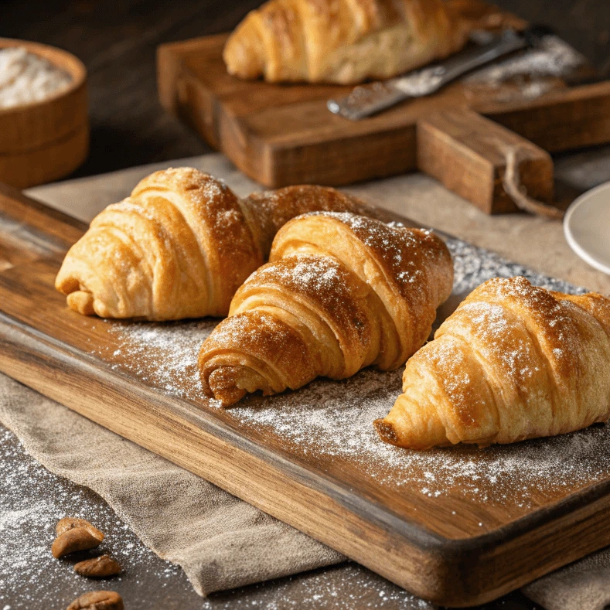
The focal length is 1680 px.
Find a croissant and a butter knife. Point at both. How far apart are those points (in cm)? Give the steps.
Croissant: pixel (182, 246), depth ≈ 76.3 cm
Butter knife: pixel (431, 75), depth ≈ 101.8 cm
Offset in the image plane ≈ 15.8 cm
Depth offset = 101.8 - 76.3 = 25.5 cm
Total distance = √(offset in the image plane² + depth offset²) = √(15.8² + 25.5²) = 30.0 cm
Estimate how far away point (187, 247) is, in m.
0.763
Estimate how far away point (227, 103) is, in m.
0.986
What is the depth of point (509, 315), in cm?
70.4
